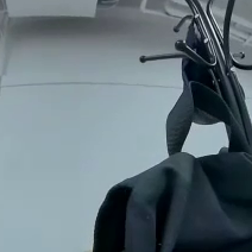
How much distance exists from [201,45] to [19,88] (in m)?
1.479

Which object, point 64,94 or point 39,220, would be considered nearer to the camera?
point 39,220

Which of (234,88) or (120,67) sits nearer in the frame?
(234,88)

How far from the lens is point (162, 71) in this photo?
1814mm

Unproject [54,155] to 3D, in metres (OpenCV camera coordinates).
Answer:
(-0.536, 0.202, 1.279)

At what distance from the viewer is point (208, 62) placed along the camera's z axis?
382mm

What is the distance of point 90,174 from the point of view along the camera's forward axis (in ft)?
4.201

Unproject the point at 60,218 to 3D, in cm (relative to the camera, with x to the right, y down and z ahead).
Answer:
(-47.6, 62.5, 110.6)

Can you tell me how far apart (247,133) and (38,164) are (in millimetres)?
1298

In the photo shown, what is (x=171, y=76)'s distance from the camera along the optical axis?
1.818 meters

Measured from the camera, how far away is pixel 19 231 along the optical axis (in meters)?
1.006

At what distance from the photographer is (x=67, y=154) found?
4.277 ft

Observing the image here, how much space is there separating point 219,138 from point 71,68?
1529mm

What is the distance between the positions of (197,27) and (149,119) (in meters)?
1.157

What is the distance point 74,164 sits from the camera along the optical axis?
1283 millimetres

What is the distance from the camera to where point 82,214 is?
114.9 centimetres

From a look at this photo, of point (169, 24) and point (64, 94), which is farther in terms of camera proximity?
point (169, 24)
